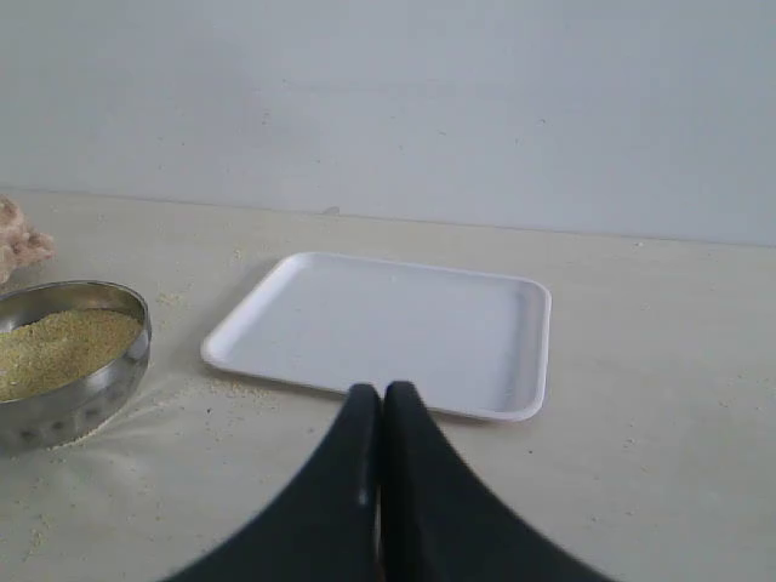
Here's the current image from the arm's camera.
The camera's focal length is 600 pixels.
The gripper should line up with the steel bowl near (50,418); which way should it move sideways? left
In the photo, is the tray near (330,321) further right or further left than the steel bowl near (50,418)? right
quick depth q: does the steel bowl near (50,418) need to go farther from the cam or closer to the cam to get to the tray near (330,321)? farther
